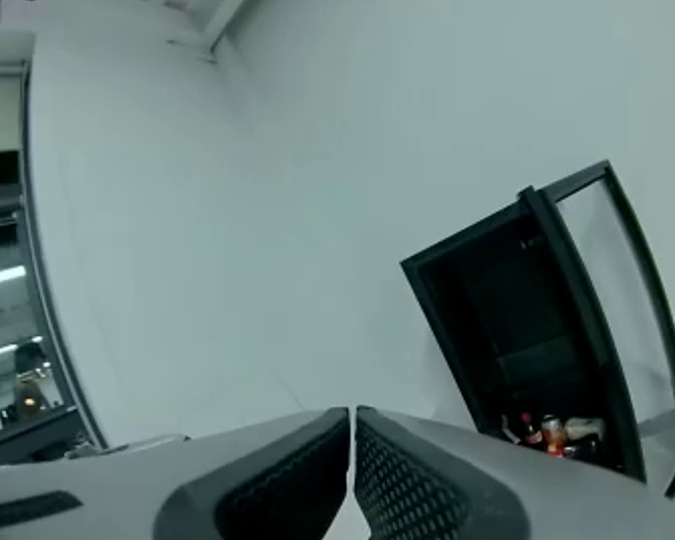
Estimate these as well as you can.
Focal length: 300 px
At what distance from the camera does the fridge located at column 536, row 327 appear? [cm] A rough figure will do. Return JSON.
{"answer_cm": 86}

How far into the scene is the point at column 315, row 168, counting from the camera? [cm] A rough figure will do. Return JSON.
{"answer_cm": 131}

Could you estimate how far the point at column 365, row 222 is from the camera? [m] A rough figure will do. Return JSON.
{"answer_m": 1.23}

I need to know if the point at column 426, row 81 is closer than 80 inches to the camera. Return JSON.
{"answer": true}

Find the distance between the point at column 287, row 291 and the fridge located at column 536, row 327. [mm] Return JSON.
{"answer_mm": 961}

